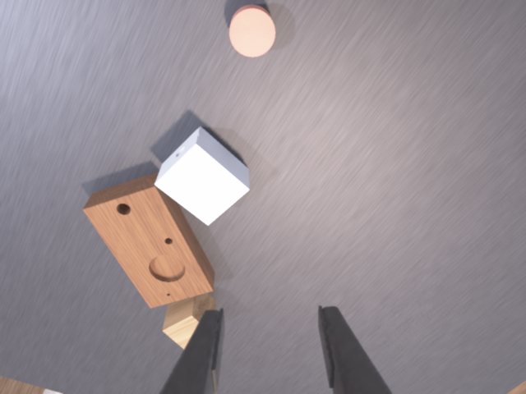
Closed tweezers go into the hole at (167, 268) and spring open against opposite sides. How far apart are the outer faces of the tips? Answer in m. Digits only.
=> 0.041
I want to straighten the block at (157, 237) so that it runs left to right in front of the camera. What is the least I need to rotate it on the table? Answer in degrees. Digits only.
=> 71
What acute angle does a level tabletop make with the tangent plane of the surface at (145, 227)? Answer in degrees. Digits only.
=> 0
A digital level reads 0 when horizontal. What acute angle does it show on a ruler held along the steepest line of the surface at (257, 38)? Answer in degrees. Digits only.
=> 0
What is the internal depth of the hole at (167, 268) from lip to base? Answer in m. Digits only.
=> 0.007
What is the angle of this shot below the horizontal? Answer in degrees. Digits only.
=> 58
